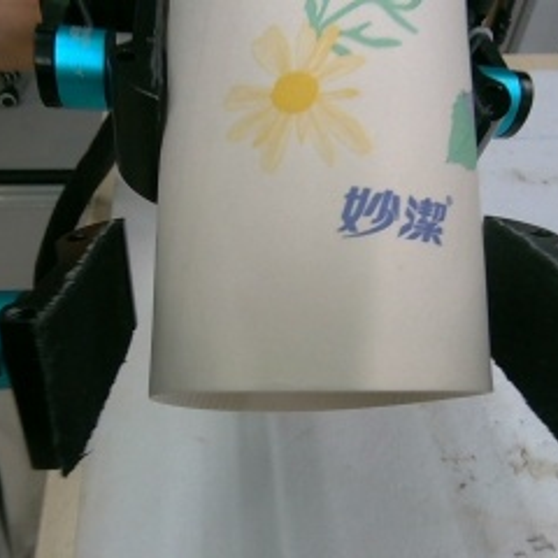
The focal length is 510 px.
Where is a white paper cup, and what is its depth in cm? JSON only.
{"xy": [319, 303], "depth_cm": 7.5}
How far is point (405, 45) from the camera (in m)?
0.08
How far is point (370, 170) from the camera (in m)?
0.08
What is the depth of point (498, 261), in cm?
9.6
